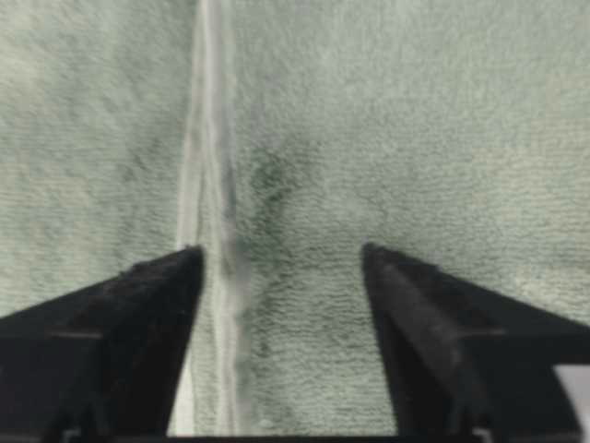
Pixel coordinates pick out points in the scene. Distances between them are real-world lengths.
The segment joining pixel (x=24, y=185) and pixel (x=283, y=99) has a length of 0.089 meters.
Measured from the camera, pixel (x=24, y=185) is 0.195 meters away.
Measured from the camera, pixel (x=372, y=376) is 0.186 meters away.
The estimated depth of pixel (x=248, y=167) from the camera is 0.190 meters.
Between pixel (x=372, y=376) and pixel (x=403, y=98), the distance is 0.086 meters.
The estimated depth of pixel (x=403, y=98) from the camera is 0.184 meters.
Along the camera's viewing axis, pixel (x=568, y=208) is 0.175 meters out.
